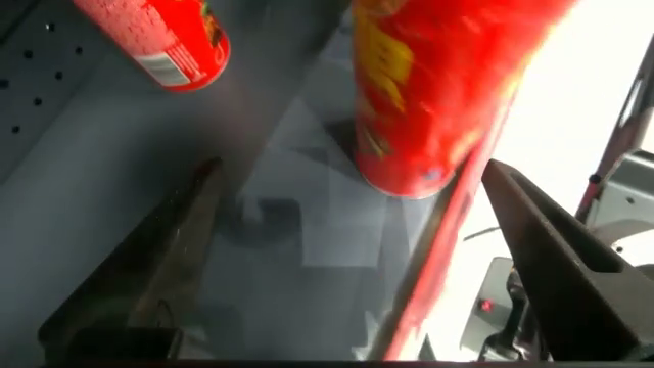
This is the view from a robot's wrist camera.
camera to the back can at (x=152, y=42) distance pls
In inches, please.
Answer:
I'd estimate 7.8 inches.
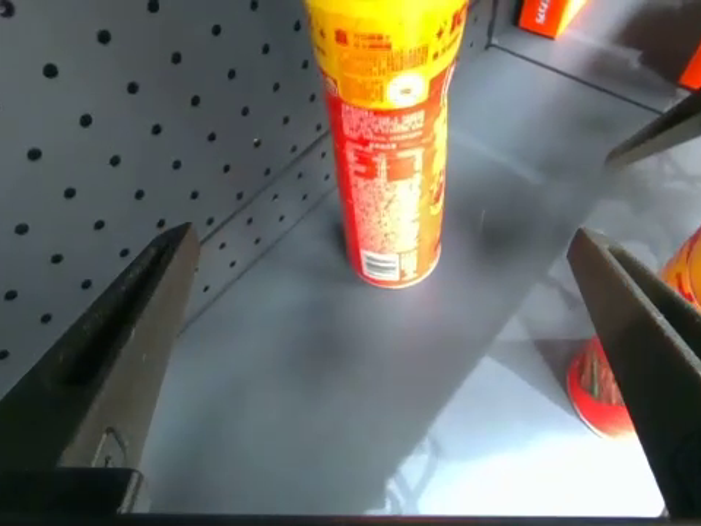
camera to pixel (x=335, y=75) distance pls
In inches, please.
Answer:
I'd estimate 7.4 inches.
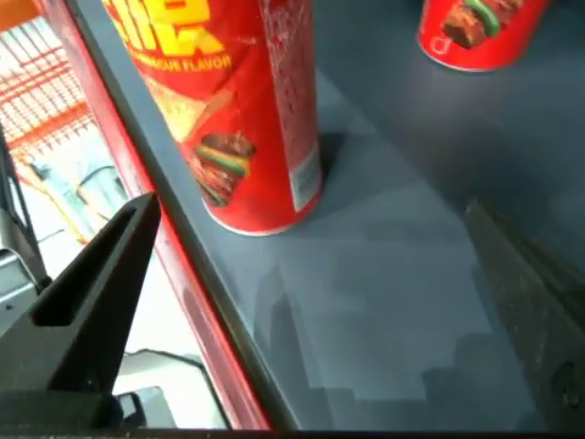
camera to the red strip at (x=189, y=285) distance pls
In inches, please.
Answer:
I'd estimate 7.9 inches.
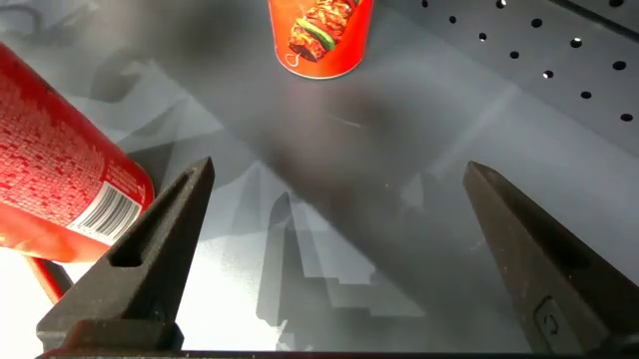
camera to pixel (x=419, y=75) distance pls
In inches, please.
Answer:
I'd estimate 10.1 inches.
